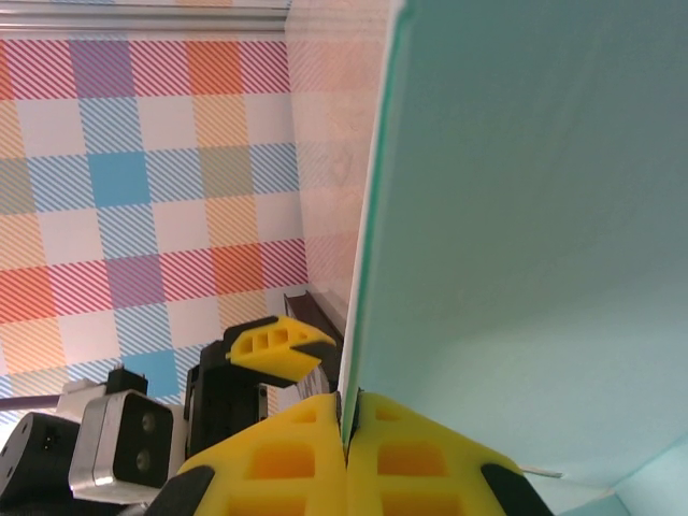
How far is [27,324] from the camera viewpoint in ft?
2.261

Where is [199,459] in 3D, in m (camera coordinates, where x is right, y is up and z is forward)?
(-0.022, -0.031, 0.065)

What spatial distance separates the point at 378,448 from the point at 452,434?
1.3cm

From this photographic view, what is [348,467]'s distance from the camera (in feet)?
0.205

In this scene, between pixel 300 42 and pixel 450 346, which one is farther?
pixel 300 42

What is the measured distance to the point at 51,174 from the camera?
67.1cm

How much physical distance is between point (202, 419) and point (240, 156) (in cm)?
57.8

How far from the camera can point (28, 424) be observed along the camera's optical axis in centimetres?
24.8

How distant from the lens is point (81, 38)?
657mm

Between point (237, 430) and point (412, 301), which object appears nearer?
point (412, 301)

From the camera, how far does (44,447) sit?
23.9cm

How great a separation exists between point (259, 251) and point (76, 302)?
31.6cm

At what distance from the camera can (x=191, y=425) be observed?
24.2 centimetres

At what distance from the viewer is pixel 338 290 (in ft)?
1.731

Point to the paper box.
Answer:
[538,215]

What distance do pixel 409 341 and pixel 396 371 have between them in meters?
0.013

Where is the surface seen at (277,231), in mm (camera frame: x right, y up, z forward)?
(-112, 51, 775)

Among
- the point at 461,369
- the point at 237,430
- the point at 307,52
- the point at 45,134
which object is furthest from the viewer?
the point at 45,134
